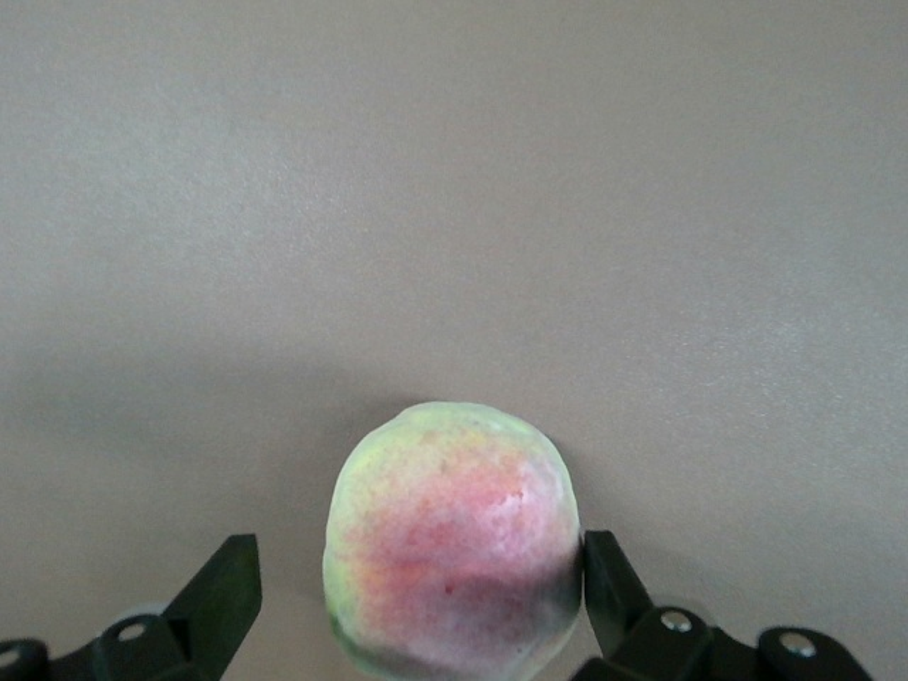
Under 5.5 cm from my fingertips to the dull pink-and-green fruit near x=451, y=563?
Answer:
Yep
